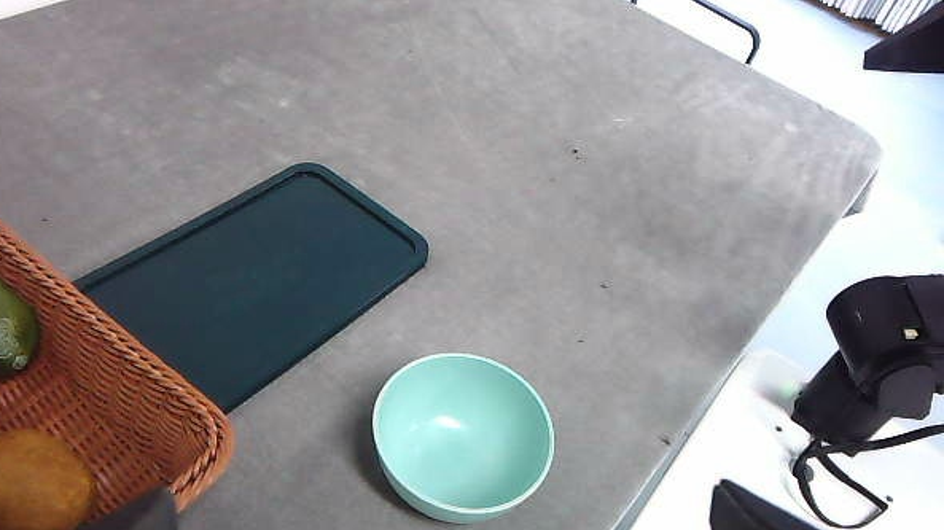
**Question:** How far ahead of the fingertips is the bowl seen at [464, 433], measured along the gripper's pointing direction? No need to be exact.
**Answer:** 36 cm

**Question:** remaining end effector advance to the wicker basket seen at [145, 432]? No need to be exact.
**Answer:** 30 cm

**Question:** The bowl seen at [464, 433], left of the hand or right of it?
**Answer:** Right

**Question:** What's the horizontal offset of the wicker basket from the tool tip in this view? No need to be exact.
**Answer:** Left 19 cm

